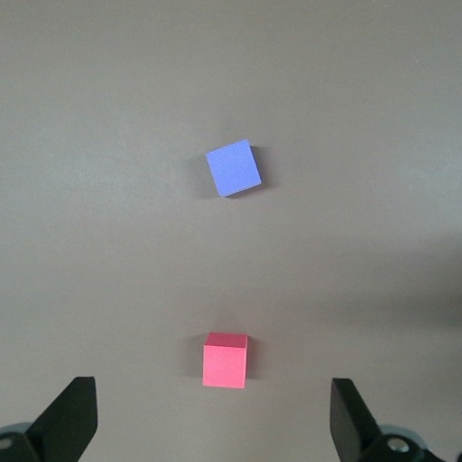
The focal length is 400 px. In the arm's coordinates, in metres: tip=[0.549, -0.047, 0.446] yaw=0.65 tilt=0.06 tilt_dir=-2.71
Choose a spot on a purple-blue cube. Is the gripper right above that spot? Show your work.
Purple-blue cube: pixel (233, 167)
Going straight down, the gripper lands at: (248, 268)
Gap right in the image ≈ -0.015 m
Gap up in the image ≈ 0.145 m
Image right, in the arm's axes = (cos(yaw), sin(yaw)) = (cos(0.65), sin(0.65)) = (0.796, 0.605)
Image up, in the arm's axes = (-sin(yaw), cos(yaw)) = (-0.605, 0.796)
Move = gap right * image right + gap up * image up = -0.015 * (0.796, 0.605) + 0.145 * (-0.605, 0.796) = (-0.100, 0.106) m
New position = tip + move = (0.549, -0.047) + (-0.100, 0.106) = (0.449, 0.059) m
Distance to move = sqrt((-0.100)^2 + 0.106^2) = 0.146 m
Lined up (within 0.02 m)? 0.146 >= 0.02, so no
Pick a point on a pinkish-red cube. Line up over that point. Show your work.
Pinkish-red cube: pixel (225, 362)
Going straight down, the gripper lands at: (248, 268)
Gap right in the image ≈ -0.034 m
Gap up in the image ≈ -0.130 m
Image right, in the arm's axes = (cos(yaw), sin(yaw)) = (cos(0.65), sin(0.65)) = (0.796, 0.605)
Image up, in the arm's axes = (-sin(yaw), cos(yaw)) = (-0.605, 0.796)
Move = gap right * image right + gap up * image up = -0.034 * (0.796, 0.605) + (-0.130) * (-0.605, 0.796) = (0.052, -0.124) m
New position = tip + move = (0.549, -0.047) + (0.052, -0.124) = (0.601, -0.171) m
Distance to move = sqrt(0.052^2 + (-0.124)^2) = 0.134 m
Lined up to begin with (within 0.02 m)? 0.134 >= 0.02, so no
